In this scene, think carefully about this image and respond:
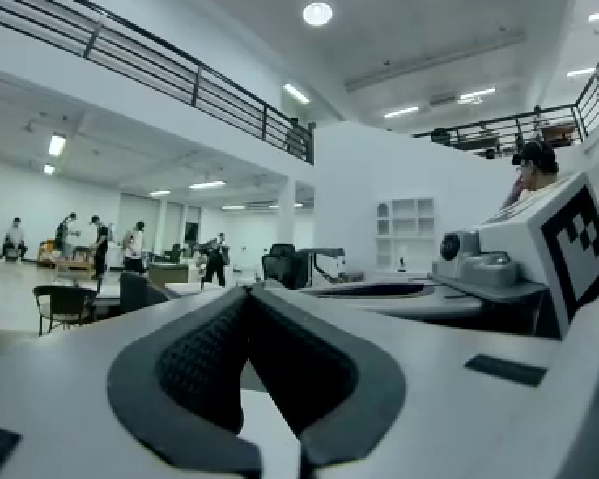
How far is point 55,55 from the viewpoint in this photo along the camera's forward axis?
118.9 centimetres

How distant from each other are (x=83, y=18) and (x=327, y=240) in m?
5.361

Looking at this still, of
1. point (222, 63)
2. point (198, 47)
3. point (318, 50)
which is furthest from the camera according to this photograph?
point (318, 50)

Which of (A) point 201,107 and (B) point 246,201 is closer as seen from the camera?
(A) point 201,107

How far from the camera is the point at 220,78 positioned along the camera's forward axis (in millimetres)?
3228

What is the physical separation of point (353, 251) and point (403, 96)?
6050 mm

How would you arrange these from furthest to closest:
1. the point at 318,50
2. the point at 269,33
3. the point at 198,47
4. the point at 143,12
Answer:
the point at 318,50
the point at 269,33
the point at 198,47
the point at 143,12

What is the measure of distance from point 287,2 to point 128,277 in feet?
18.976

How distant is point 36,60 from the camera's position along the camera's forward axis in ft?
3.441

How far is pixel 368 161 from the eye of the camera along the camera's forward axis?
468.0 cm

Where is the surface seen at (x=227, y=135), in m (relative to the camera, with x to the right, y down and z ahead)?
(-1.061, -1.544, 3.305)

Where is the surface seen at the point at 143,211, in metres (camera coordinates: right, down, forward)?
(-4.139, -0.565, 5.709)

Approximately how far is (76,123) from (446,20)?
8106mm

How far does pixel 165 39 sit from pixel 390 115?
7.742 meters

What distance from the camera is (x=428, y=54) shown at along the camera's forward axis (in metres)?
5.367

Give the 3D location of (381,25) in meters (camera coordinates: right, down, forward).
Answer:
(2.263, -4.847, 4.361)

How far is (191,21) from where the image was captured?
2.615m

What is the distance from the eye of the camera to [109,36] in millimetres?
1669

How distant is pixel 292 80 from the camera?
5071 mm

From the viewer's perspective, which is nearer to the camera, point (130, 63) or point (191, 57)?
point (130, 63)

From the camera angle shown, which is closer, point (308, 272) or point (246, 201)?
point (308, 272)

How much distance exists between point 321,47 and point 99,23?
17.755 feet

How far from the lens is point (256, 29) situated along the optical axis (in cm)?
351.8
